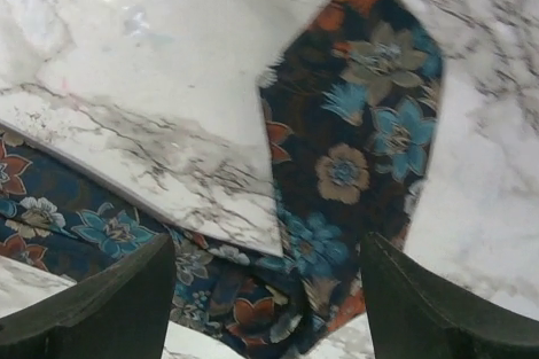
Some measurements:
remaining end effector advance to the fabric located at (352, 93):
6.8 cm
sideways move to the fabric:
Right: 3.5 cm
